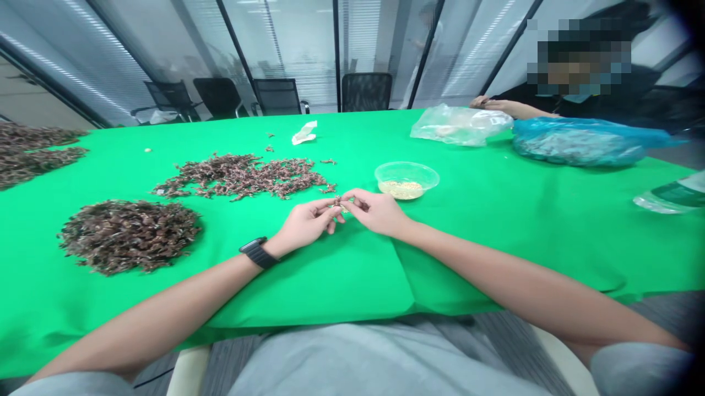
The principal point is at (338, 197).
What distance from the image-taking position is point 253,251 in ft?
0.819

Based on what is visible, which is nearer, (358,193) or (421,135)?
(358,193)

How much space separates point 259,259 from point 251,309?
0.088 m

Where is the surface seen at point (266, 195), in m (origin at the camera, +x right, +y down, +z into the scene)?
(-0.182, -0.007, 0.438)

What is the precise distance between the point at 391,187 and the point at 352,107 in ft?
4.744

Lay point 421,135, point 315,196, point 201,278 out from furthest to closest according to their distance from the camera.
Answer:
point 421,135 → point 315,196 → point 201,278

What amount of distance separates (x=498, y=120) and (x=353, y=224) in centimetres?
64.0

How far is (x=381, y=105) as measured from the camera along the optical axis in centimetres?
147.9

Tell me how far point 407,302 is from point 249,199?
1.348 ft

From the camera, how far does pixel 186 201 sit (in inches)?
16.96

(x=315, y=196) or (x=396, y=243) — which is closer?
(x=396, y=243)

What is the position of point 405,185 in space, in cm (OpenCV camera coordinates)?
(17.1, -4.3, 44.4)

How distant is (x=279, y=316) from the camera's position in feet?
0.769

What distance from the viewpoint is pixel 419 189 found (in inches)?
16.60

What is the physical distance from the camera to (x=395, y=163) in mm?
410

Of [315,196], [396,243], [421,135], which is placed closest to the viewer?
[396,243]

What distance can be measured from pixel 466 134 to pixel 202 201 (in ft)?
2.823

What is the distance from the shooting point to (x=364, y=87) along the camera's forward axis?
4.473ft

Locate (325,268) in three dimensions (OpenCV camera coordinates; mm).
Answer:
(-20, 151, 278)

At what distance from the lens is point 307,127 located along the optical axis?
2.229 ft

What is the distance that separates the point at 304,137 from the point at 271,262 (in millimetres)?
633

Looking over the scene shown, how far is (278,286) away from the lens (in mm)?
259

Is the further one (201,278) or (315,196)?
(315,196)
